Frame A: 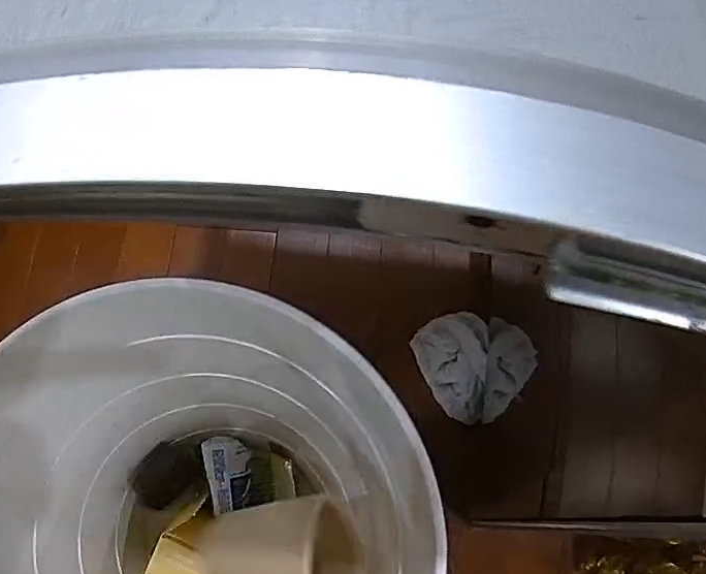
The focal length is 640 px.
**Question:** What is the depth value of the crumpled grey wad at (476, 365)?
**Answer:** 0.763 m

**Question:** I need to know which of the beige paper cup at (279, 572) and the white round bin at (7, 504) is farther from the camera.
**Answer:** the beige paper cup

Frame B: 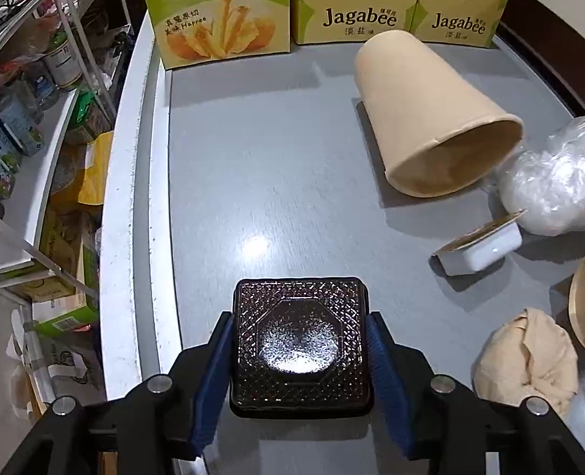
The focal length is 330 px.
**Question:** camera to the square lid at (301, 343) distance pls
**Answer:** 0.107 m

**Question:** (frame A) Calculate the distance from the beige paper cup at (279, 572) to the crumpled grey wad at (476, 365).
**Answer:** 0.433 m

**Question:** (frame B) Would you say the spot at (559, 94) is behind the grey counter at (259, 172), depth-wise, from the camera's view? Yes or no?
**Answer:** yes

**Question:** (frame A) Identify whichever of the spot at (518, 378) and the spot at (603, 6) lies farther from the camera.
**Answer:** the spot at (518, 378)

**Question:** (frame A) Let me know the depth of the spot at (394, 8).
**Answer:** 0.086 m

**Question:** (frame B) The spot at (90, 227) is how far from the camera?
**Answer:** 0.672 m

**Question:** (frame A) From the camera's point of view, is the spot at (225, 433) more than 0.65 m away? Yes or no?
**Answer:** no

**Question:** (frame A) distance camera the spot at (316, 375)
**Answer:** 0.334 m

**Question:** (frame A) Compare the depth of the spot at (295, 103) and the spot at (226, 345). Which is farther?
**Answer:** the spot at (226, 345)

